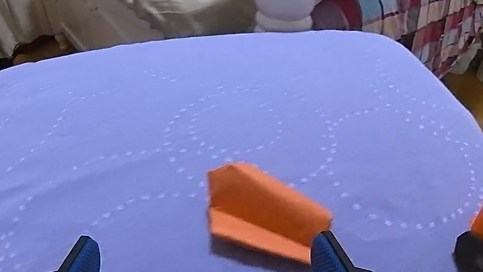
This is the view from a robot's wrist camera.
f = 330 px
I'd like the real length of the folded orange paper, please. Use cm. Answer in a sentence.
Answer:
The span of the folded orange paper along its longest direction is 5.5cm.
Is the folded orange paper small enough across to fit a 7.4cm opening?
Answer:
Yes.
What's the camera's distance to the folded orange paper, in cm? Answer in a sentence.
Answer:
The range from the camera to the folded orange paper is 13.5cm.
